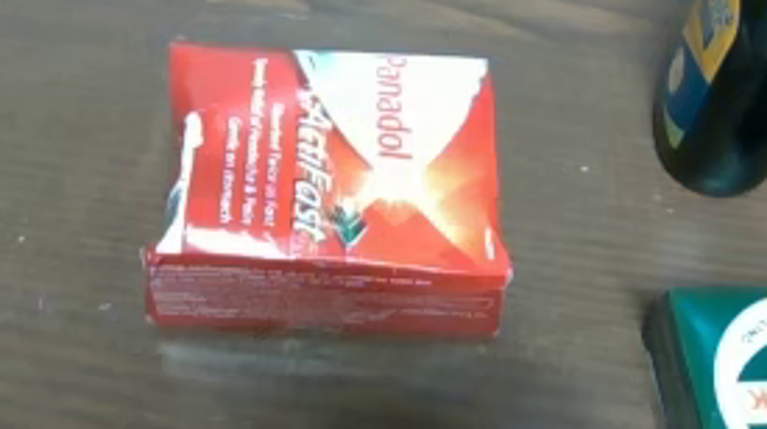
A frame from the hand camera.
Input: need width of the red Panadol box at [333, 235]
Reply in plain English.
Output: The span of the red Panadol box at [333, 235] from edge to edge is 7.6 centimeters.
